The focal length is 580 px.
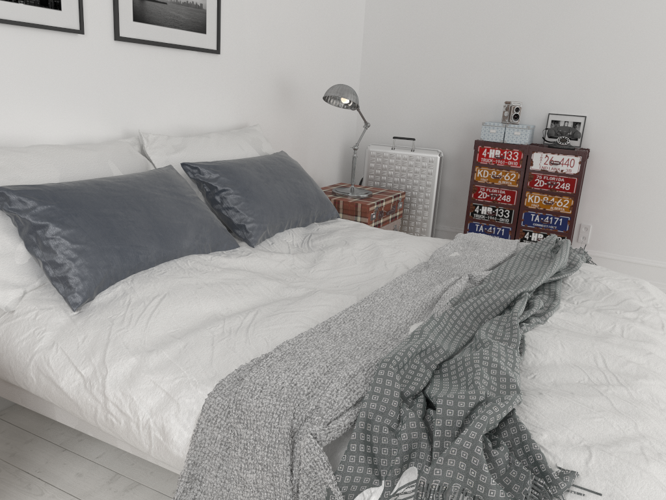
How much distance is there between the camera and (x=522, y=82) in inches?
165

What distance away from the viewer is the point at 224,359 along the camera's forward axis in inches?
59.2

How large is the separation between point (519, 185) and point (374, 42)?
165 centimetres

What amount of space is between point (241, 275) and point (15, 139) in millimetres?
1003

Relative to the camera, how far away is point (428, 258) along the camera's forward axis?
2452mm

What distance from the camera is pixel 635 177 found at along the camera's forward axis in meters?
4.00

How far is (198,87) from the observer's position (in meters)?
3.01

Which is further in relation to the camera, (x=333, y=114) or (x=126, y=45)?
(x=333, y=114)

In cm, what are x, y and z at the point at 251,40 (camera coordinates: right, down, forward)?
(-47, -121, 334)

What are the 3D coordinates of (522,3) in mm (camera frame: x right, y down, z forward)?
(1342, -1742, 4082)

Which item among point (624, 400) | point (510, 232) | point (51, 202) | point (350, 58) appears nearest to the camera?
point (624, 400)

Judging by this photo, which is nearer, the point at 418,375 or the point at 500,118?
the point at 418,375

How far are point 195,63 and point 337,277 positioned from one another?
4.78ft

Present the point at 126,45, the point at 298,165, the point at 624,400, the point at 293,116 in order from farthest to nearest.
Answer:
the point at 293,116 > the point at 298,165 > the point at 126,45 > the point at 624,400

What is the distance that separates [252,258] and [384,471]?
1.20 meters

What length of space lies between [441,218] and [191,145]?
8.33ft

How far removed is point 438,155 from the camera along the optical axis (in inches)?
171

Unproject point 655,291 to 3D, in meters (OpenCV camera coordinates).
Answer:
(1.40, 0.18, 2.50)

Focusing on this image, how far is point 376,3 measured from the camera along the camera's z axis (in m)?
4.55

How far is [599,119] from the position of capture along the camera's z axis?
4.02 meters

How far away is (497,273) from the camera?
2.26 metres

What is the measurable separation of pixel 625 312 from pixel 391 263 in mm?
882

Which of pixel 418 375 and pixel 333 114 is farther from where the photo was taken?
pixel 333 114
